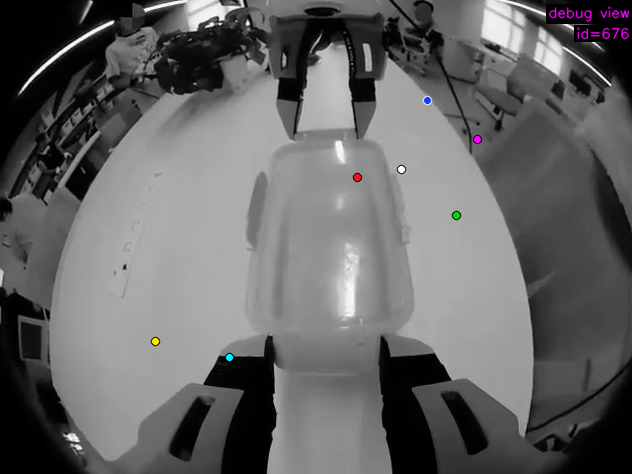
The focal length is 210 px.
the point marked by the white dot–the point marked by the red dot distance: 10.7 centimeters
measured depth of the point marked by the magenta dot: 138.5 centimeters
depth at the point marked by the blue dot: 36.8 centimeters
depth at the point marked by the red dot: 20.2 centimeters
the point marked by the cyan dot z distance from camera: 8.0 centimeters
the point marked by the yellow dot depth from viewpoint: 18.9 centimeters
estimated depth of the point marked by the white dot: 26.7 centimeters
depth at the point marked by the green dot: 22.4 centimeters
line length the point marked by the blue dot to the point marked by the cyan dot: 54.9 centimeters
